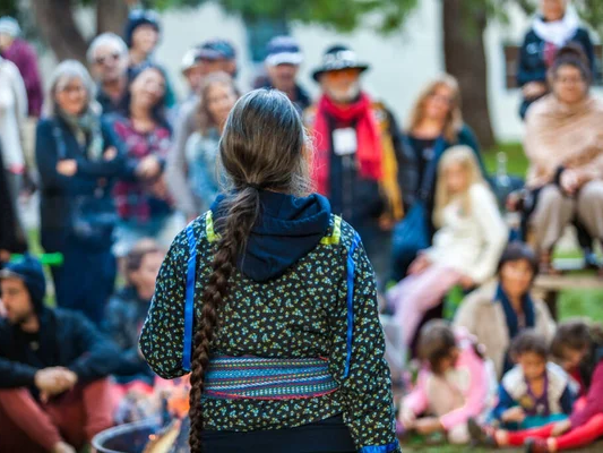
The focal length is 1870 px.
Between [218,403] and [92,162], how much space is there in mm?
7167

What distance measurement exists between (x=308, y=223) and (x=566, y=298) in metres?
12.0

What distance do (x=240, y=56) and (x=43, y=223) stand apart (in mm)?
24801

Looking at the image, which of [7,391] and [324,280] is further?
[7,391]

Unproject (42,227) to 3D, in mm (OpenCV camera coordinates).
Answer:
(-1674, 4, 12047)

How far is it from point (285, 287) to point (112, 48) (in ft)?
27.4

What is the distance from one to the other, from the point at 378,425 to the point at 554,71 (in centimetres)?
743

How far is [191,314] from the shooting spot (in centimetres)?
485

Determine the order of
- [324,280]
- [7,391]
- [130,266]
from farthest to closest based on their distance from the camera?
[130,266] → [7,391] → [324,280]

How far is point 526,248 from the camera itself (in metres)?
11.0

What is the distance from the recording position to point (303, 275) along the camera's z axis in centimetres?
478

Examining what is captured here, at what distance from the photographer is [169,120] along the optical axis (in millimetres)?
12801

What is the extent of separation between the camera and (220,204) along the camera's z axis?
4898mm

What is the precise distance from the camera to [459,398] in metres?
10.2

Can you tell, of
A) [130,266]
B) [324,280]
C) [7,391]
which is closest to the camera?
[324,280]

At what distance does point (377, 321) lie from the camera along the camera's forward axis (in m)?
4.87

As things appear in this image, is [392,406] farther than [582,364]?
No

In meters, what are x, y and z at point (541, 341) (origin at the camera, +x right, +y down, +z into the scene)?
(1.25, 0.60, 9.73)

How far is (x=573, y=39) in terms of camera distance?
13.1 meters

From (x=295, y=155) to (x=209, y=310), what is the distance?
48 centimetres

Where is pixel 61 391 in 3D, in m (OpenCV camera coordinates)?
(-1.21, 0.83, 9.38)

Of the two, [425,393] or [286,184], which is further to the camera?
[425,393]

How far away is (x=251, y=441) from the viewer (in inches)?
191
